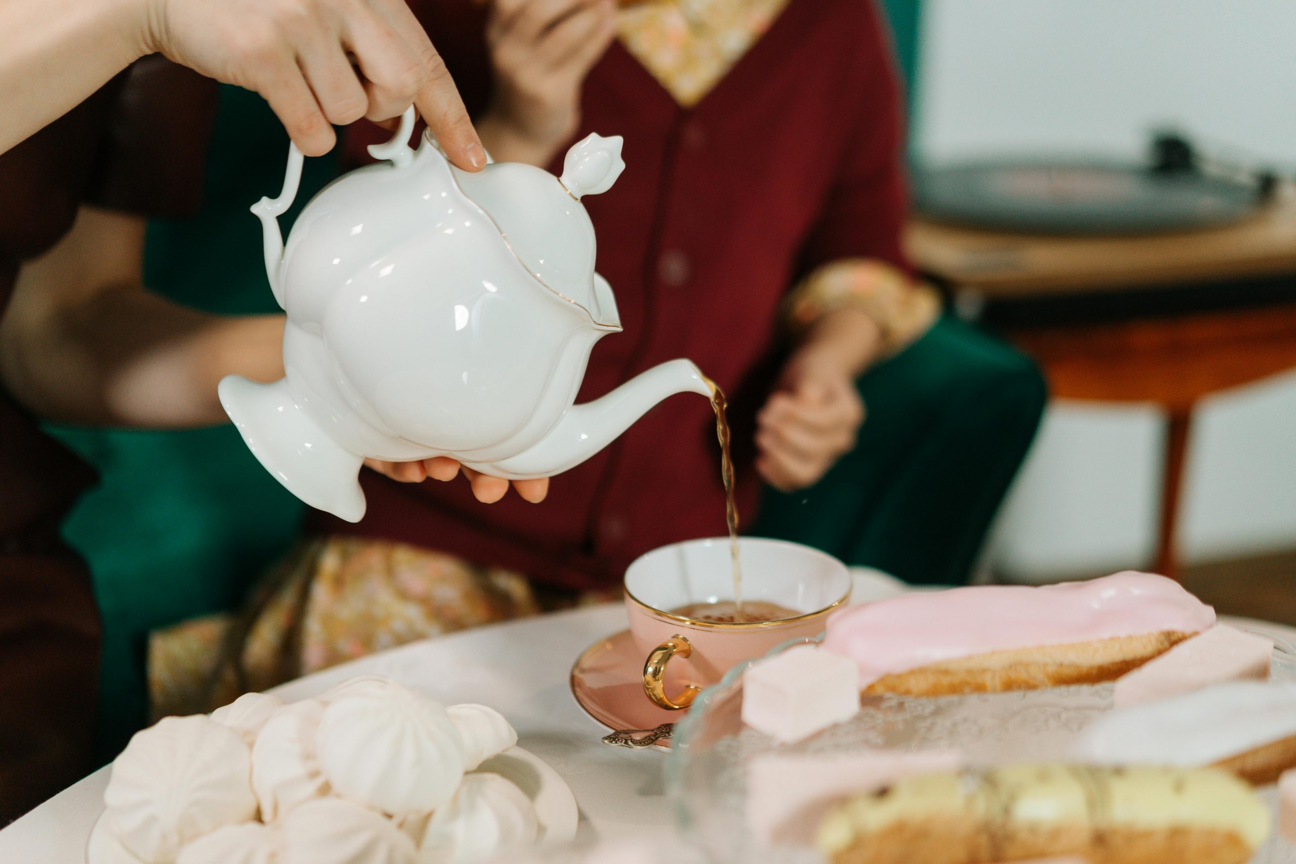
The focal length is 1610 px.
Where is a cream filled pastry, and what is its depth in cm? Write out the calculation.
Pixel: (1014, 633)
Endpoints: (823, 645), (1212, 614)
Apparent size = √((1212 - 823)² + (645 - 614)²) = 390 px
Actual size ≈ 13.8 cm
Distance from the camera = focal length · actual size / apparent size = 1610 · 13.8 / 390 = 57.0 cm
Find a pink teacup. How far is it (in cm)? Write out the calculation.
Pixel: (714, 584)
Endpoints: (634, 639), (844, 566)
Apparent size = √((844 - 634)² + (639 - 566)²) = 222 px
Actual size ≈ 9.5 cm
Distance from the camera = focal length · actual size / apparent size = 1610 · 9.5 / 222 = 68.9 cm
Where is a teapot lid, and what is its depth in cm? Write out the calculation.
Pixel: (554, 218)
Endpoints: (522, 163), (605, 327)
Apparent size = √((605 - 522)² + (327 - 163)²) = 184 px
Actual size ≈ 6.9 cm
Distance from the camera = focal length · actual size / apparent size = 1610 · 6.9 / 184 = 60.4 cm
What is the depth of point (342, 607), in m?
0.990
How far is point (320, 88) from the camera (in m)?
0.606
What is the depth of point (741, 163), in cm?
104.3
